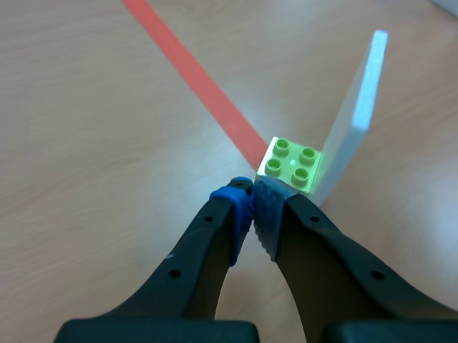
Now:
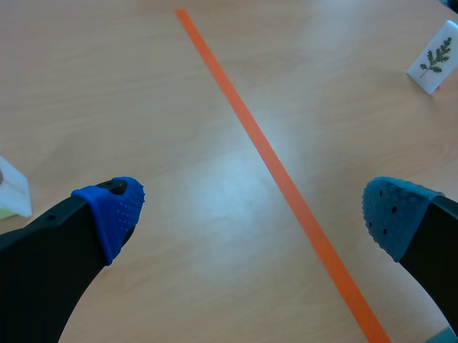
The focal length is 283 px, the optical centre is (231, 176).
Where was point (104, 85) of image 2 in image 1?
out of view
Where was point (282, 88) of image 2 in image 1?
[248, 34]
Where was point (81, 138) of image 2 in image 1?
out of view
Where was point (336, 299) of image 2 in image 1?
out of view
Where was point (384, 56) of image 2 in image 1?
out of view
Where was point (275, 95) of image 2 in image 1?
[238, 46]
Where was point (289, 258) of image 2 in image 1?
out of view
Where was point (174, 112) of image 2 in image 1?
[57, 94]
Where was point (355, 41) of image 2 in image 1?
out of view
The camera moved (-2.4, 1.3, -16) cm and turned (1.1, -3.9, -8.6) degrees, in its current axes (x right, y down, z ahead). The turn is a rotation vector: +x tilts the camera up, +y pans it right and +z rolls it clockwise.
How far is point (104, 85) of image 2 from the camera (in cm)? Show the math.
Same point in image 1: out of view, so can't triangulate
Depth by eye ≈ 36.9 cm
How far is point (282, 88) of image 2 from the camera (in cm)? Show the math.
Same point in image 1: (248, 34)
Lens distortion: small
Corrected for the turn = (248, 34) rotated by (-1.1, 3.9, 8.6) degrees = (288, 45)
Parallax in y = 45 - 88 = -43 px
Pixels from centre = 45 - 176 = -131 px
Depth = (focal length * move down - pixels from centre * move ahead) / parallax = (283 * 1.3 - (-131) * (-16)) / (-43) = (367.9 - 2096) / (-43) = -1728.1 / (-43) = 40.2 cm
